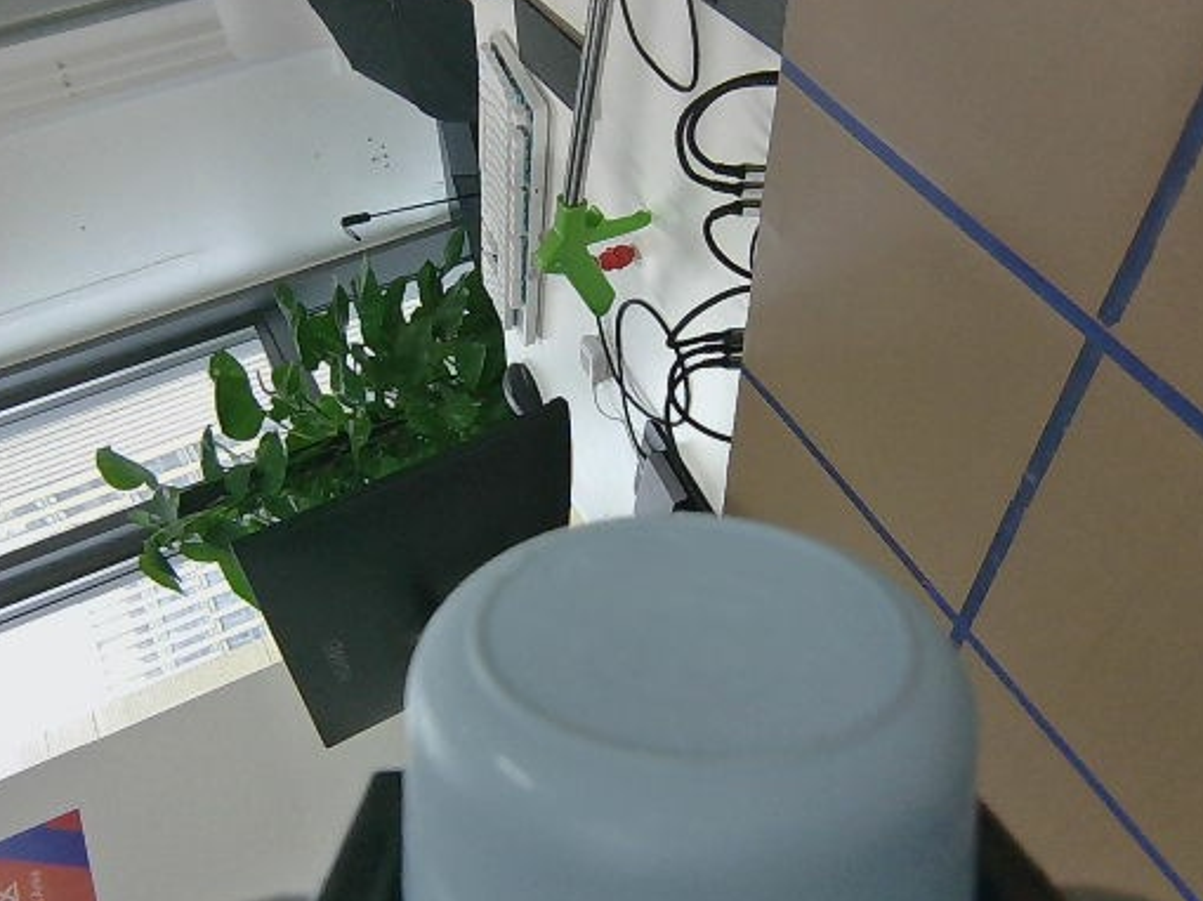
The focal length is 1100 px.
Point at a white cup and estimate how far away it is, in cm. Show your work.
Position in the image: (694, 732)
Endpoints: (409, 751), (973, 751)
Apparent size = 973 - 409 = 564 px
True size ~ 5.6 cm
Depth = focal length * true size / apparent size = 1100 * 5.6 / 564 = 10.9 cm
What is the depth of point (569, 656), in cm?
11.3
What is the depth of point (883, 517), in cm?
67.7
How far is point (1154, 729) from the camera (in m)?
0.520
